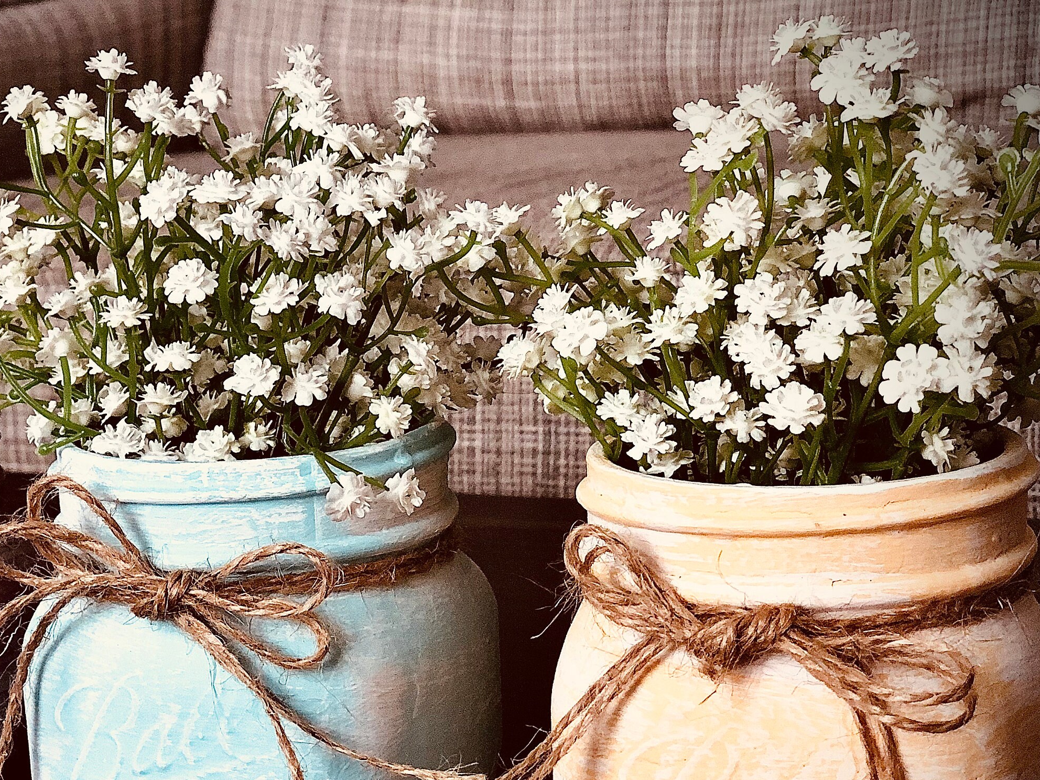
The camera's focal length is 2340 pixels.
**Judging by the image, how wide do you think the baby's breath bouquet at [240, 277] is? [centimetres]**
10.2 cm

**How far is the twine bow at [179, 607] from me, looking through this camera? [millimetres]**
491 mm

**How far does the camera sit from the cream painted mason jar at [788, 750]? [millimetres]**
458 mm

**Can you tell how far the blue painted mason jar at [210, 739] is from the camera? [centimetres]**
49.8 cm

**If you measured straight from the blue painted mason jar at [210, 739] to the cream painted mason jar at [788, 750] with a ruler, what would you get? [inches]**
4.8 in

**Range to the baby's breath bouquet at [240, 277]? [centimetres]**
50.0 cm

